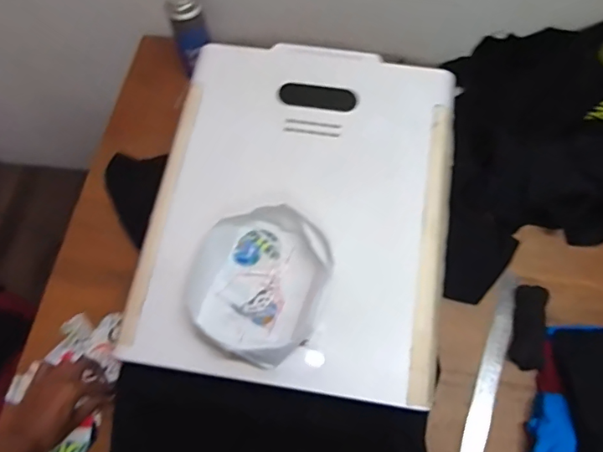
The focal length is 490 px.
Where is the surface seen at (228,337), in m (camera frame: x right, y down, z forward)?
(-0.090, 0.138, 0.606)

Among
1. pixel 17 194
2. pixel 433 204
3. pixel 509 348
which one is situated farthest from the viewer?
pixel 17 194

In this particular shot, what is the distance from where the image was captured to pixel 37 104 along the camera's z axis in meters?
1.626

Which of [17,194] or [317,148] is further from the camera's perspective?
[17,194]

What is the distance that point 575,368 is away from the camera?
710 mm

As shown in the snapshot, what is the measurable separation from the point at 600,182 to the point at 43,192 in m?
1.781

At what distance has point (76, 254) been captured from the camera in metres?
0.835

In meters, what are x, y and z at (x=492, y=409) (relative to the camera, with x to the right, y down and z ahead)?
(0.285, 0.274, 0.735)

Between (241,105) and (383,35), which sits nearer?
(241,105)

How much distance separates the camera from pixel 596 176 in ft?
2.724

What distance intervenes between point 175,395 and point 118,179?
0.392m

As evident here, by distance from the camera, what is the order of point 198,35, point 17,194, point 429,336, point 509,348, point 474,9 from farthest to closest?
1. point 17,194
2. point 474,9
3. point 198,35
4. point 509,348
5. point 429,336

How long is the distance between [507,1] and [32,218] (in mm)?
1696

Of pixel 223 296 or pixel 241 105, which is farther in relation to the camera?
pixel 241 105

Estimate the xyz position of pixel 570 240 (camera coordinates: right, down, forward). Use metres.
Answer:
(0.457, 0.025, 0.837)

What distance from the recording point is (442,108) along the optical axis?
74.1cm

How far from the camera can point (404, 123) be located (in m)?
0.723

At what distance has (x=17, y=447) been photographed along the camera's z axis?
58.1 cm

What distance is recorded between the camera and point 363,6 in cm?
98.7

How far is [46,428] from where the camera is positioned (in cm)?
63.4

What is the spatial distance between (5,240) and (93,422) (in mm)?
1328

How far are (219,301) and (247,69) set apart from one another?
0.366m

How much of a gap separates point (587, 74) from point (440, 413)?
595 mm
